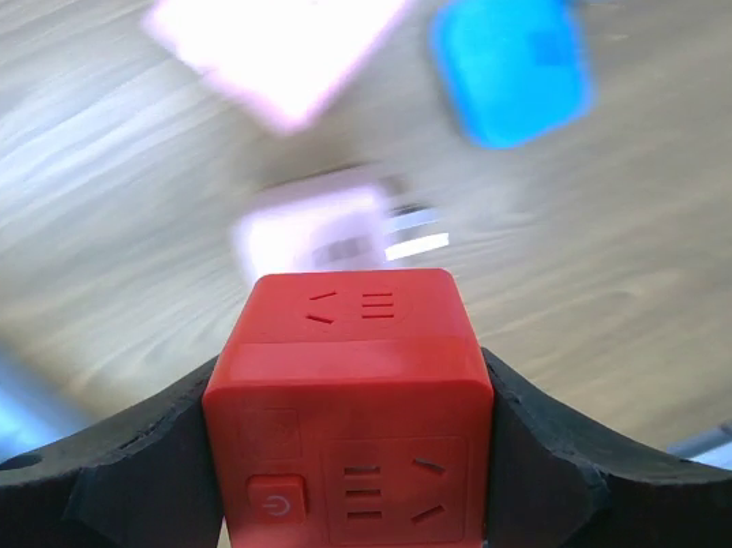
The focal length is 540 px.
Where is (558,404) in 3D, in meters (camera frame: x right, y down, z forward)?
(0.036, 0.024, 0.099)

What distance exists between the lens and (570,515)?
7.1 cm

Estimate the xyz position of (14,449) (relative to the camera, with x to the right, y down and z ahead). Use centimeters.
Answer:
(-18.1, 9.0, 27.3)

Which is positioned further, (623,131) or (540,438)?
(623,131)

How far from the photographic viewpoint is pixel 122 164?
24.4 cm

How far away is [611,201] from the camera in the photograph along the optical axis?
0.896ft

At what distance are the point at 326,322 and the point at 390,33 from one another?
159mm

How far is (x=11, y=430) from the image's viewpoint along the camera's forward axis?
0.27 meters

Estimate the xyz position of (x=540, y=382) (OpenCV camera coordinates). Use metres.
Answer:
(0.101, 0.063, 0.306)

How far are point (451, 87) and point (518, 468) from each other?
7.38 inches

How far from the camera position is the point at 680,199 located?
0.28 m

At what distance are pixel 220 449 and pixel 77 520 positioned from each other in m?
0.05

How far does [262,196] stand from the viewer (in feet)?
0.84

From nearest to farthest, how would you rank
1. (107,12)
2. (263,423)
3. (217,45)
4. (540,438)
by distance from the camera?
(540,438)
(263,423)
(217,45)
(107,12)

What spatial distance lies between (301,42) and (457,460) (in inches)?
5.49

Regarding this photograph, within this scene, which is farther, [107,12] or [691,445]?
[691,445]

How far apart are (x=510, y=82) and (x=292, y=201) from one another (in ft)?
0.36

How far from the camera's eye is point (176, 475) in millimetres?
97

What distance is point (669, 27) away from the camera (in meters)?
0.25

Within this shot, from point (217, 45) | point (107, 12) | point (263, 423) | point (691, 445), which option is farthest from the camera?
point (691, 445)

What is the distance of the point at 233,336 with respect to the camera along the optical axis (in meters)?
0.13

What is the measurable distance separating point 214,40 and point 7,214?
142 millimetres

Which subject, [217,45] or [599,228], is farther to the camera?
[599,228]
